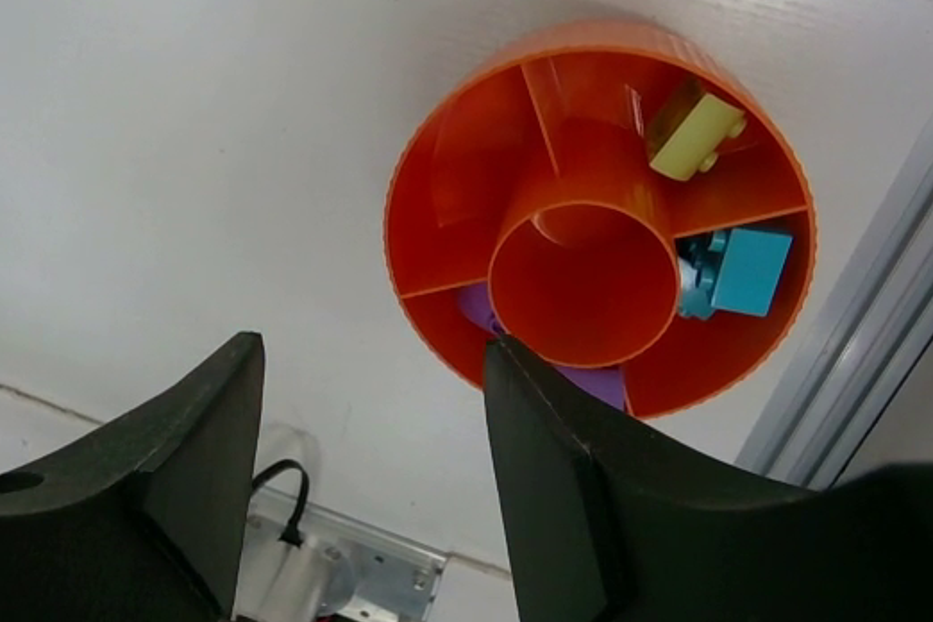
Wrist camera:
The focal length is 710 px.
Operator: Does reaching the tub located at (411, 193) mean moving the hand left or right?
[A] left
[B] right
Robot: [B] right
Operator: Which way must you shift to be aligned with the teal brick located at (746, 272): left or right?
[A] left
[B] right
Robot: [B] right
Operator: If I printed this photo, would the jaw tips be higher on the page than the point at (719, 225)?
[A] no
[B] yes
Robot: [A] no
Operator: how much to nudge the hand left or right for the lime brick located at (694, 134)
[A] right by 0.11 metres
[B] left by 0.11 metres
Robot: [A] right by 0.11 metres
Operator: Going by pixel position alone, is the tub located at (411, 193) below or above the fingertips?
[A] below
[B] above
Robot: [B] above
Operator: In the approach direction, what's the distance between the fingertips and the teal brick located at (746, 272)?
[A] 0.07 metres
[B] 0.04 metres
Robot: [A] 0.07 metres
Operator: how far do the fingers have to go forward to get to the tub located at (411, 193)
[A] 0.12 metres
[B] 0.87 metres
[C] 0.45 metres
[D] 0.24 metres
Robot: [A] 0.12 metres
